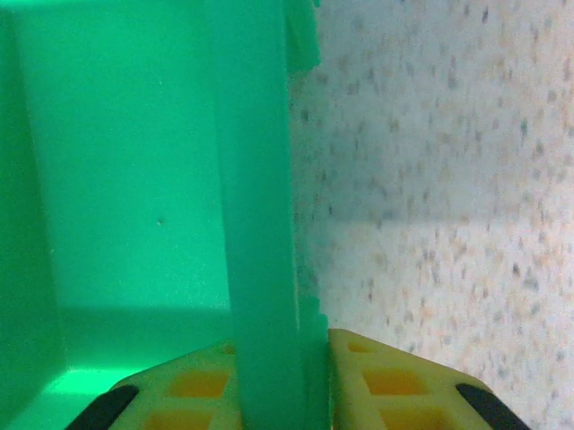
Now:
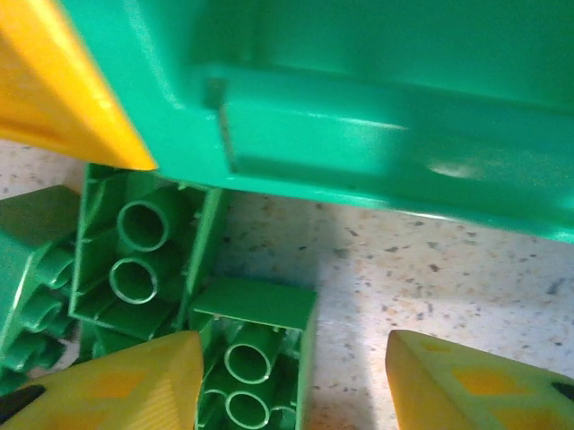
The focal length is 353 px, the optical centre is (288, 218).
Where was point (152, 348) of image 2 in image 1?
on the gripper
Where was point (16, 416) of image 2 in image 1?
on the gripper
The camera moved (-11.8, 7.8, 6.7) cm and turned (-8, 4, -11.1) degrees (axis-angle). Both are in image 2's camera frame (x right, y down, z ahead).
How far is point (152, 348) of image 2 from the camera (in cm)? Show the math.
Match in image 1: it moves with the camera, so can't triangulate
Depth by eye ≈ 7.9 cm
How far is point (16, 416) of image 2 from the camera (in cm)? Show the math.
Match in image 1: it moves with the camera, so can't triangulate
Depth by eye ≈ 5.5 cm
